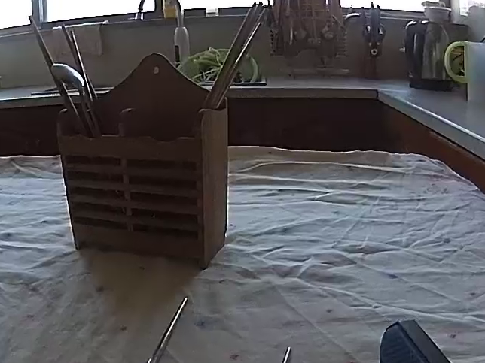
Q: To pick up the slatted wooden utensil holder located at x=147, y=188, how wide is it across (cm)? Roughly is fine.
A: 15 cm
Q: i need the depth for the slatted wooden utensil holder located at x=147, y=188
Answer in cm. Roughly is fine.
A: 40 cm
